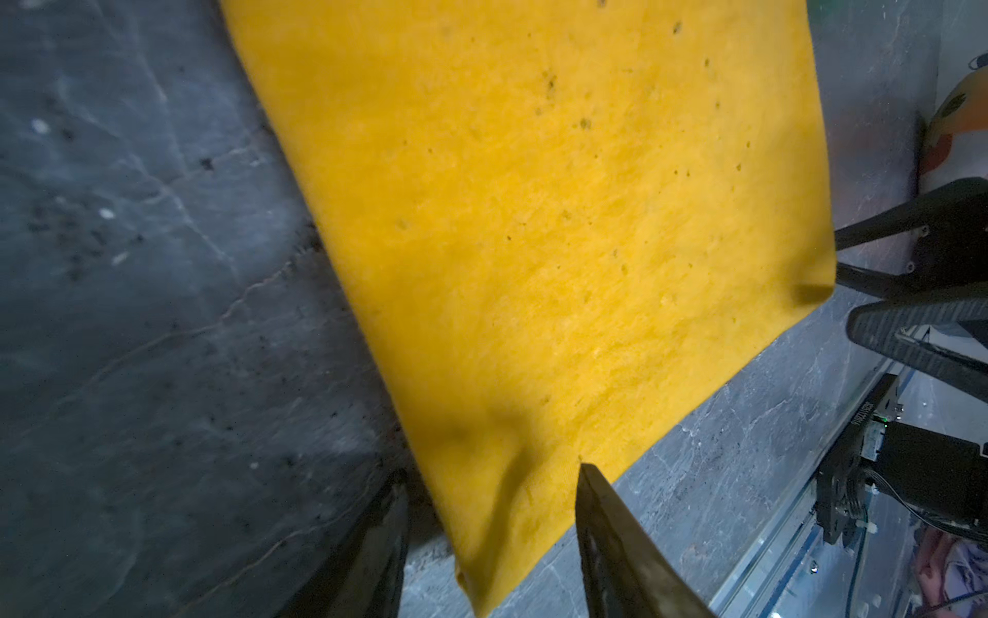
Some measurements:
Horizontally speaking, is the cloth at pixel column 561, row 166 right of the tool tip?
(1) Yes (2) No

(1) Yes

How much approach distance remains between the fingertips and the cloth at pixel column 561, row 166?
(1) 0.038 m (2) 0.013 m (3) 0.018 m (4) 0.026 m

(1) 0.038 m

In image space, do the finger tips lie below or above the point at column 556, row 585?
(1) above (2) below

(1) above

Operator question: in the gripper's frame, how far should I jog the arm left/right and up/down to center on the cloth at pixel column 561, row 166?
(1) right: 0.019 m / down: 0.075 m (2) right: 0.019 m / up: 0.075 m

(2) right: 0.019 m / up: 0.075 m

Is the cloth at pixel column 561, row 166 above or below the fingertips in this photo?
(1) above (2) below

(1) above

